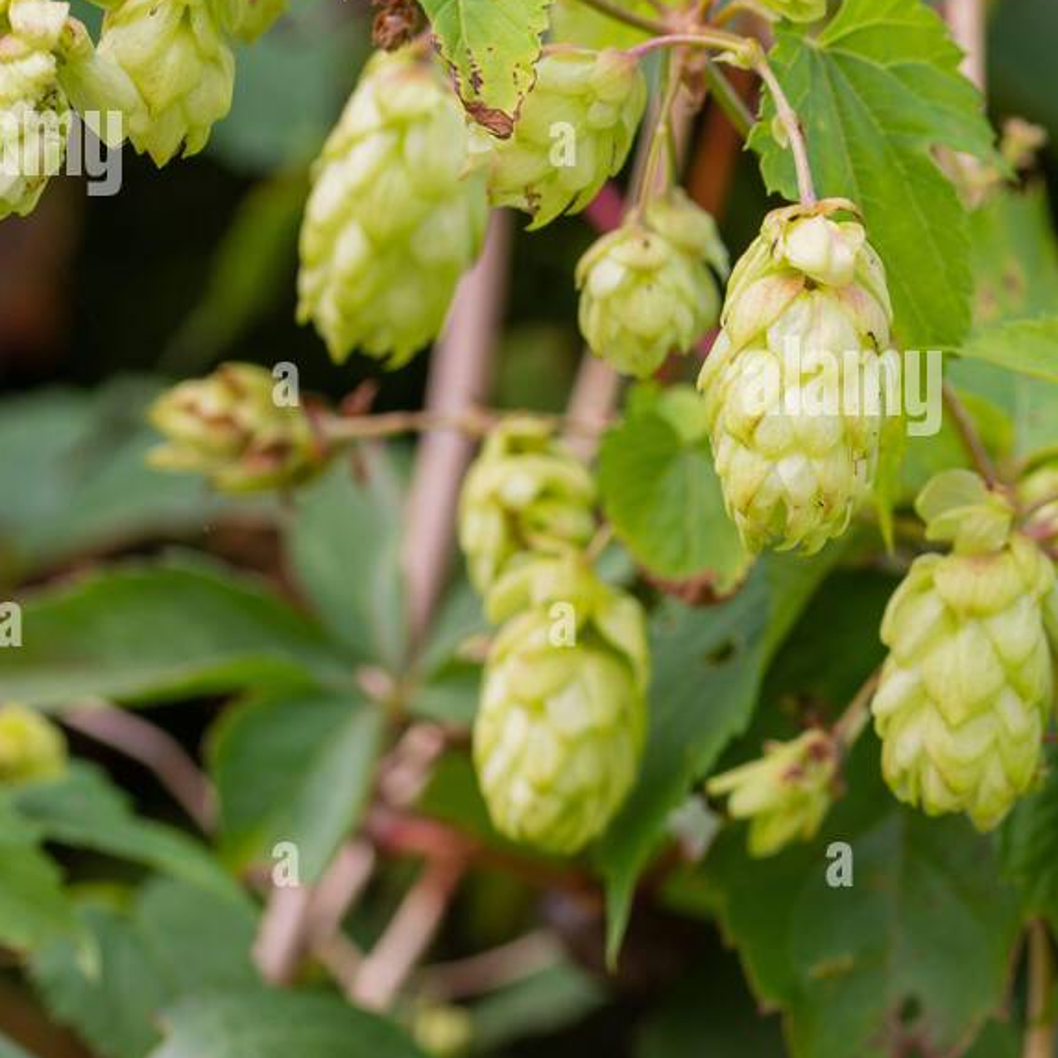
From the hop cone at <800, 375> to the spot at pixel <41, 76> it is 0.082 metres.
Going straight from the spot at pixel <381, 117> to the spot at pixel <839, 255> covers 0.058 metres.
The picture puts the hop cone at <800, 375> at a depth of 0.336 metres.
The estimated depth of the spot at pixel <41, 76> from the camera is 0.342 metres.
